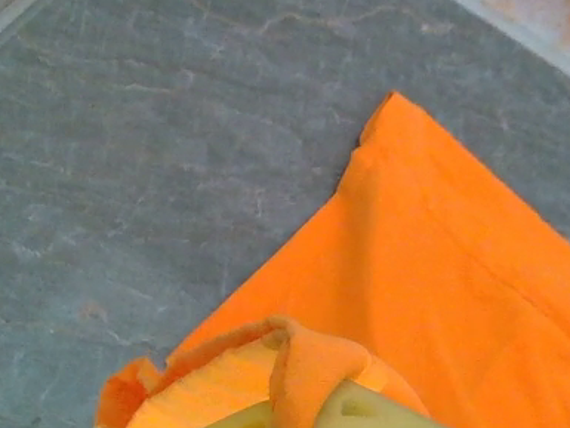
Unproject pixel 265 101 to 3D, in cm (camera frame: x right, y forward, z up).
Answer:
(-1.5, 46.9, 9.1)

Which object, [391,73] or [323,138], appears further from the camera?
[391,73]

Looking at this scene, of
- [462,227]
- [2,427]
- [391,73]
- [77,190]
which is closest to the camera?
[2,427]

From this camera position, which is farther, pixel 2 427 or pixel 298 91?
pixel 298 91

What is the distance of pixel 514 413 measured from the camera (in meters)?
0.412

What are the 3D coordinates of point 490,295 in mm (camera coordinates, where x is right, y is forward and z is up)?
(157, 442, -62)

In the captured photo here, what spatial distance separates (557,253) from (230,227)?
0.264 m

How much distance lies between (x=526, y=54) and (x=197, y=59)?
32.5 cm

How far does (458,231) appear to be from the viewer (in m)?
0.455

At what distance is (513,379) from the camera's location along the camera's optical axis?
1.385ft

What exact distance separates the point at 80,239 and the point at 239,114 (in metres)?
0.153

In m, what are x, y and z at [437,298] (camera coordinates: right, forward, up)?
(0.113, 0.429, -0.062)

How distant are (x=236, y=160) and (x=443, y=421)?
0.777 ft

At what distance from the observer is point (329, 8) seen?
0.521m

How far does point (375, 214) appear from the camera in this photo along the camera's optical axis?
0.435 metres

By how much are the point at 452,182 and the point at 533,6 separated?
0.776ft

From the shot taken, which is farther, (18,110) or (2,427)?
(18,110)

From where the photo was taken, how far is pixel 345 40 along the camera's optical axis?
512 millimetres

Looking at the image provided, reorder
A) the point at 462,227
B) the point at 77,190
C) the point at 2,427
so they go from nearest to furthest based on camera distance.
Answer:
the point at 2,427, the point at 77,190, the point at 462,227

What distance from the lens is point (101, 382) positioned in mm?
366

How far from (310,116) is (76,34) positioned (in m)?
0.193

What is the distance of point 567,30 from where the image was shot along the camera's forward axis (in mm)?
575

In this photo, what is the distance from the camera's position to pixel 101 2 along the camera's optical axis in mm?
463
